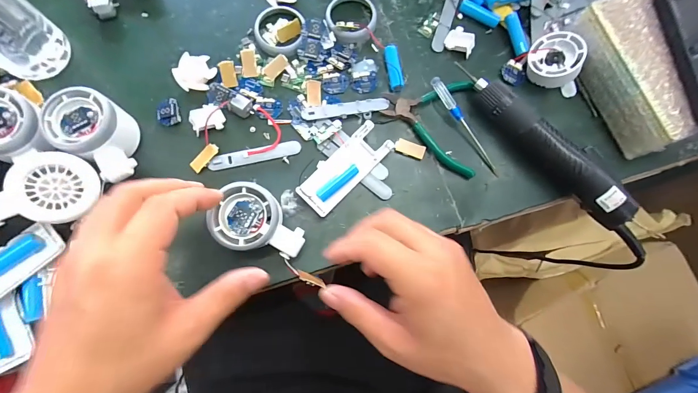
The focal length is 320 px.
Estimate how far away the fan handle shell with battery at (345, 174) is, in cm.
32.7
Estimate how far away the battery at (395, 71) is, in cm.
35.5
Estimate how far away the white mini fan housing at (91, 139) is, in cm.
30.1
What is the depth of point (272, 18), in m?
0.349
